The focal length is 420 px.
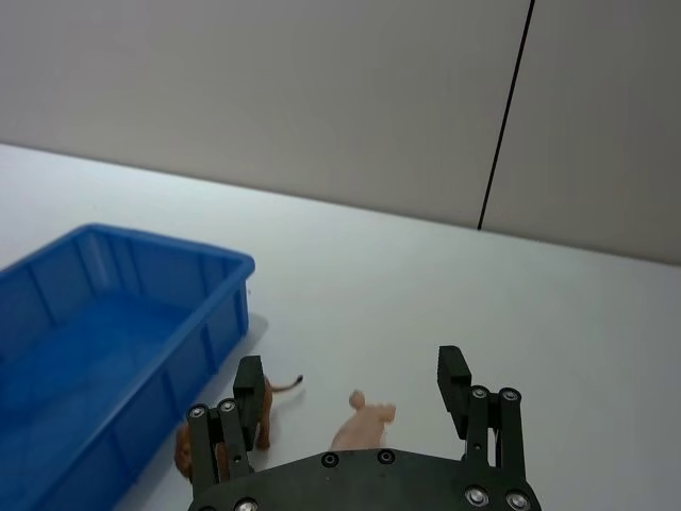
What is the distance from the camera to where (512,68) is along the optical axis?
0.448m

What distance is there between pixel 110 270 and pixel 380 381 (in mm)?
274

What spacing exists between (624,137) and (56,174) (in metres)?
0.768

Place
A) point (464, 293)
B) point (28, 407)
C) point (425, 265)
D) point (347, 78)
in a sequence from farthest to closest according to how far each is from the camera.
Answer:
1. point (347, 78)
2. point (425, 265)
3. point (464, 293)
4. point (28, 407)

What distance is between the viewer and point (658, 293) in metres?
0.438

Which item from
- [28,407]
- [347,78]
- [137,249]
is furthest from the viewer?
[347,78]

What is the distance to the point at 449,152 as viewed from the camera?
514 millimetres

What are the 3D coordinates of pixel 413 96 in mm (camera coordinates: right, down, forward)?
(89, -189, 495)

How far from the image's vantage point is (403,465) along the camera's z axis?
10.9 centimetres

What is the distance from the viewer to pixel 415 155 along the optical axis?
53.0cm

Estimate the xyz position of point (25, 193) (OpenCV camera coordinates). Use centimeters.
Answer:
(-44.0, -8.8, 58.3)

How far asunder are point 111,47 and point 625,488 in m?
0.742

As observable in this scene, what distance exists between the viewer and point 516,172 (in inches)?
19.65

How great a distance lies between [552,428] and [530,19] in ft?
1.271

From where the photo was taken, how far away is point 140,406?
0.806ft

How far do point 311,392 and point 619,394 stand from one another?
0.243 metres

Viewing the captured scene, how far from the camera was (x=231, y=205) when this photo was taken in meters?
0.578

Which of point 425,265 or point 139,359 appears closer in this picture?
point 139,359

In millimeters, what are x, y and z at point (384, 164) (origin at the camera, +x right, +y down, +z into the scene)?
(61, -120, 548)

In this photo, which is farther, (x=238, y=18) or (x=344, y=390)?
(x=238, y=18)

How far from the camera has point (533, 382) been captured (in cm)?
33.5

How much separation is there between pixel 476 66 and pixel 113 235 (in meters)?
0.411

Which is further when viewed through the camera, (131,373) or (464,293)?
(464,293)
